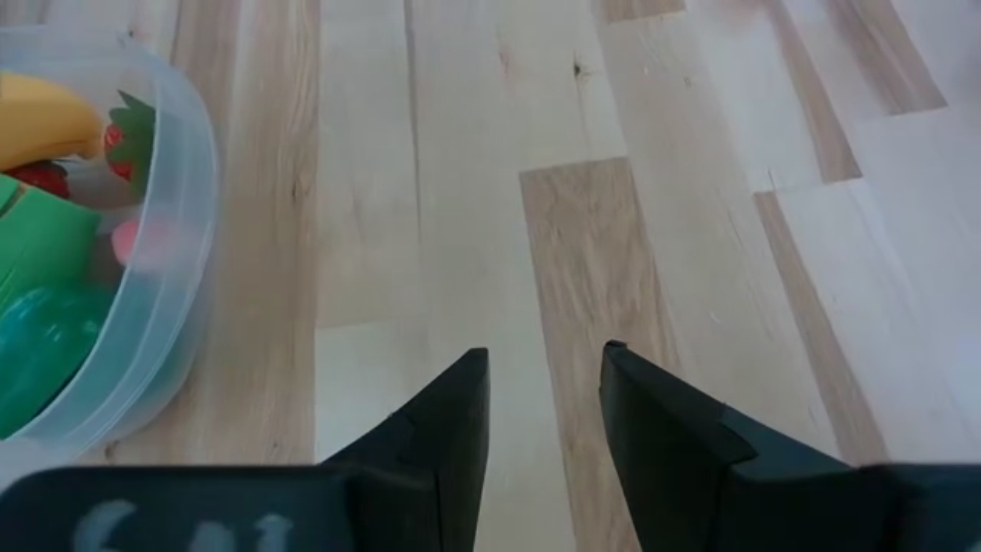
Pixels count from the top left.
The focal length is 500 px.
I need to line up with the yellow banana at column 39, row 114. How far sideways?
left: 0.179 m
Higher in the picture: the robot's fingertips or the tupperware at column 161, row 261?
the tupperware at column 161, row 261
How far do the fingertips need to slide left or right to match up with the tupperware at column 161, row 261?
left: 0.115 m
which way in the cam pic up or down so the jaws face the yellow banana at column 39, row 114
up
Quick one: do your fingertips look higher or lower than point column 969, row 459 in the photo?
higher
